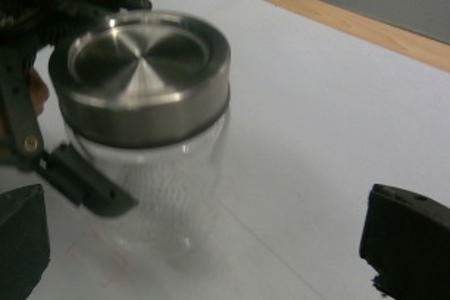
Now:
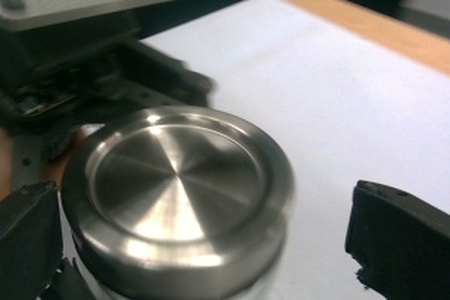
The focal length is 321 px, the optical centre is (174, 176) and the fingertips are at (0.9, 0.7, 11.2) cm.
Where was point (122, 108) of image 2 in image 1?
[76, 25]
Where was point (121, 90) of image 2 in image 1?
[76, 7]
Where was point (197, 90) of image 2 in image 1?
[137, 6]
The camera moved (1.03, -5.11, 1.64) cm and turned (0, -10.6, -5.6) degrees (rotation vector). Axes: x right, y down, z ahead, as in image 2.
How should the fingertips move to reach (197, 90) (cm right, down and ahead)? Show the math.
Same point in image 1: (137, 6)
Lens distortion: small
Corrected for the turn = (137, 6) rotated by (0, 10.6, 5.6) degrees = (213, 6)
Parallax in y = 6 - 90 = -84 px
Pixels from centre = 6 - 176 = -170 px
Depth = (focal length * move down - pixels from centre * move ahead) / parallax = (321 * (-5.11) - (-170) * 1.64) / (-84) = (-1640.31 - (-278.8)) / (-84) = -1361.51 / (-84) = 16.2 cm
Right of the camera = (x - centre x) * depth / focal length = (197 - 174) * 16.2 / 321 = 1.2 cm
Down from the camera = (y - centre y) * depth / focal length = (90 - 176) * 16.2 / 321 = -4.3 cm
From the fingertips = (right, down, depth) - fingertips = (1.2, -4.3, 16.2) - (0.9, 0.7, 11.2) = (0.3, -5.0, 5.0) cm
Would the fingertips close on that exact spot? no
